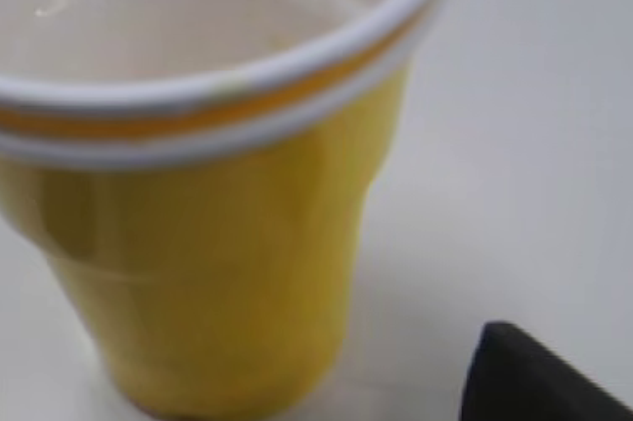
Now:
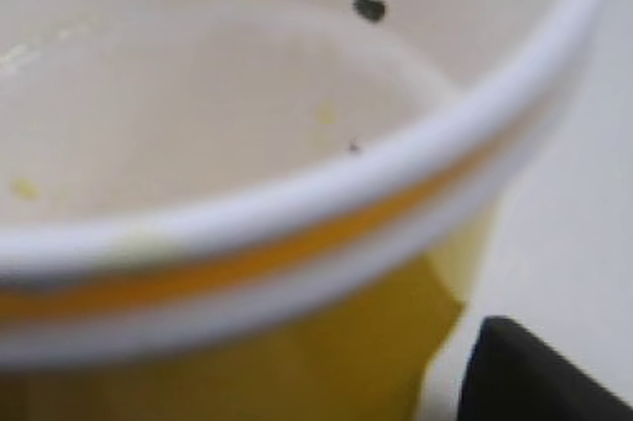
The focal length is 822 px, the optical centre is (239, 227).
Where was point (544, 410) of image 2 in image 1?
on the gripper
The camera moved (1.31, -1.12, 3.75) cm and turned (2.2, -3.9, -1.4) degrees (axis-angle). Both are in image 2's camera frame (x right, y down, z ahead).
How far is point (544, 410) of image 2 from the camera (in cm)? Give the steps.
In image 1: it moves with the camera, so can't triangulate
Estimated depth: about 9.8 cm
